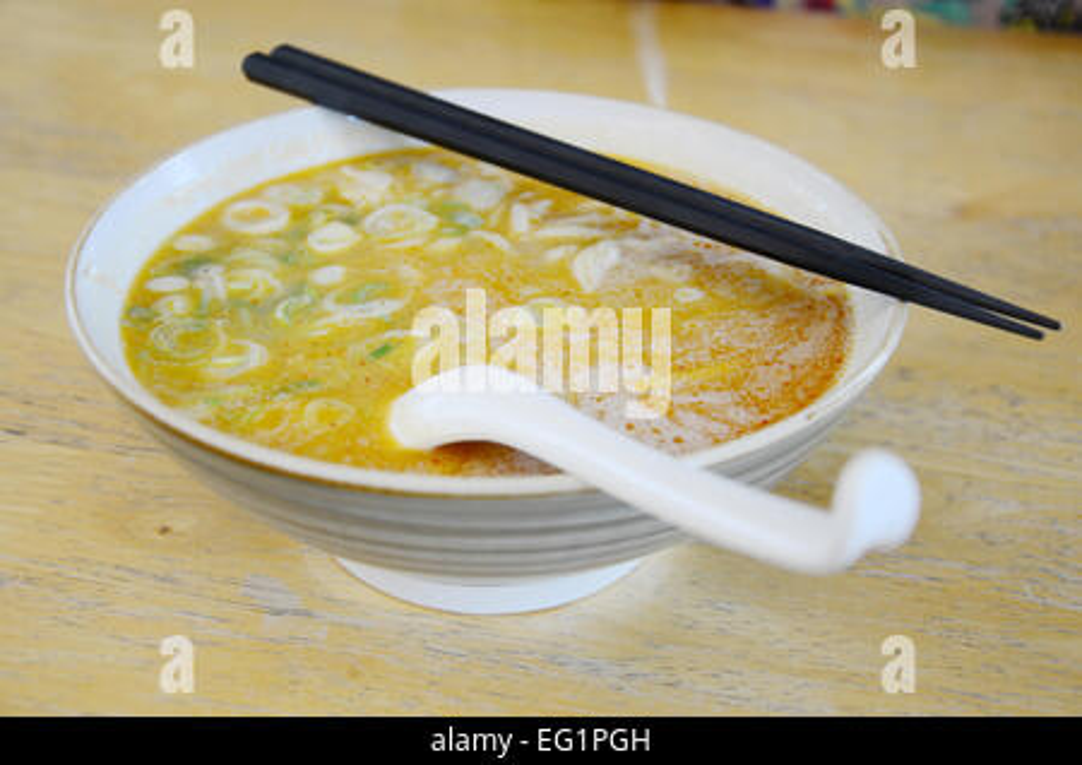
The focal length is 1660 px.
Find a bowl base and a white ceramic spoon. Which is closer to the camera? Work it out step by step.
Bowl base: pixel (489, 590), depth: about 45.1 cm
White ceramic spoon: pixel (664, 477), depth: about 35.8 cm
Comparison: 35.8 < 45.1
Closer: white ceramic spoon
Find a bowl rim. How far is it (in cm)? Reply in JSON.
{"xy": [434, 479], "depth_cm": 37.2}
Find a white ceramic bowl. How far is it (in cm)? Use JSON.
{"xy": [465, 508], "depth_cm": 37.4}
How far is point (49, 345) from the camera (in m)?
0.56
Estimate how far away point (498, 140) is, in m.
0.50
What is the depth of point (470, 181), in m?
0.55
